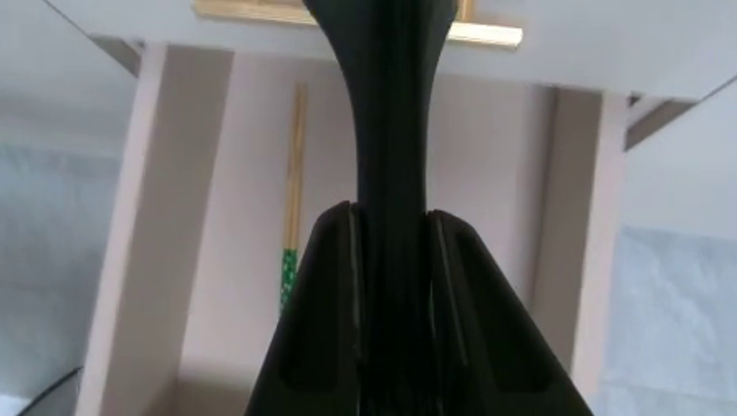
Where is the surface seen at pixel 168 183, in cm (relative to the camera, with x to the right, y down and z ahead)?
(-16.8, -2.0, 45.2)

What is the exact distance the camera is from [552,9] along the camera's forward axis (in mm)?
295

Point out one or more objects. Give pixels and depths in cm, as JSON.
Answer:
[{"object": "drawer", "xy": [133, 290], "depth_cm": 41.6}]

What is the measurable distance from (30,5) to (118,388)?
0.907 feet

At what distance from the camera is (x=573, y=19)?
302 millimetres

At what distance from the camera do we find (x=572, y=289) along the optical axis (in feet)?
1.405

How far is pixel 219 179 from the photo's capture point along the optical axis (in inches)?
21.63

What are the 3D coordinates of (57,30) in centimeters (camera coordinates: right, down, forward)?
(-21.5, -12.2, 37.6)

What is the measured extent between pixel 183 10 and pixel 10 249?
0.896m

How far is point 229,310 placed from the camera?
538 millimetres

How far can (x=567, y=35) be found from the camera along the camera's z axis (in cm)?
32.1

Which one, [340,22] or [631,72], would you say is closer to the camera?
[340,22]

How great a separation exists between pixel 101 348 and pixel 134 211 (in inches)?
4.12

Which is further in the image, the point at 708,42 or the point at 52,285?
the point at 52,285

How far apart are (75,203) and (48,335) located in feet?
0.819

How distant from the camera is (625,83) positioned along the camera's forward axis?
378mm

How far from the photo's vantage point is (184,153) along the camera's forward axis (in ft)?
1.554

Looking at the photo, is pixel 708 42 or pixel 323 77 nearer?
pixel 708 42
